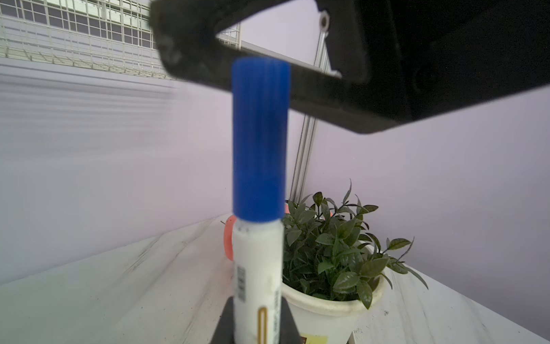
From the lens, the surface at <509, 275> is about 19.6 inches away.
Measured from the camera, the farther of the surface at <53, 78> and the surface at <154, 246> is the surface at <154, 246>.
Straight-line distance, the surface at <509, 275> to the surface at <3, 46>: 35.1 inches.
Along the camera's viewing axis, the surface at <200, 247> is 18.5 inches out.
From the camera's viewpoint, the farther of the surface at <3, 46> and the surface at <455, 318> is the surface at <455, 318>.
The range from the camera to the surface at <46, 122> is 11.8 inches.
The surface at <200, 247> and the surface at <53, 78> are 13.8 inches apart.
